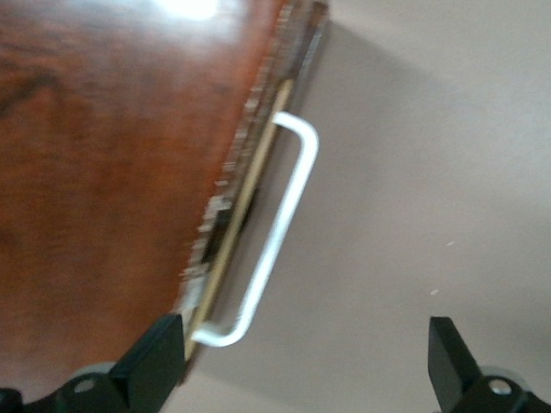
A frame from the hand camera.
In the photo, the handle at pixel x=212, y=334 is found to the left of the gripper.
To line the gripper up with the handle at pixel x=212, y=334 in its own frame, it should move 0.073 meters left and 0.057 meters down.
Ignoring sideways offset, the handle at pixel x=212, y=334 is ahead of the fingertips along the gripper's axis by 0.122 meters.
